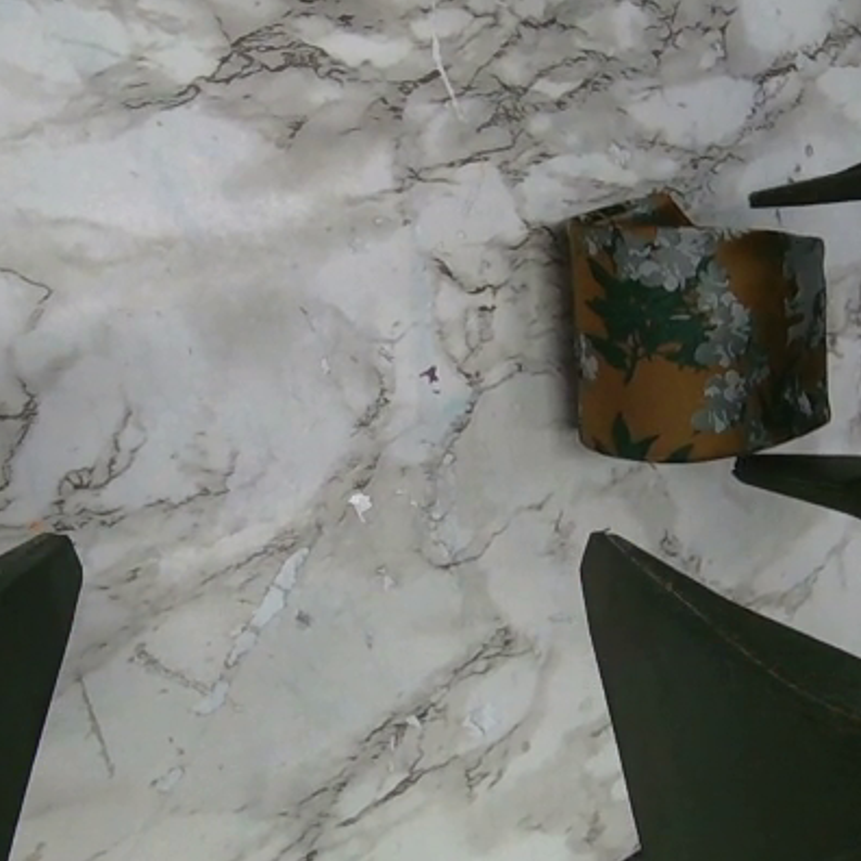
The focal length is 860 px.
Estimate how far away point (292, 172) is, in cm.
24.0
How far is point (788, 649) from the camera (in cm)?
9.3
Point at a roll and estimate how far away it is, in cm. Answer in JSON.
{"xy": [699, 338], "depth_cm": 25.5}
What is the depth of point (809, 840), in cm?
7.5
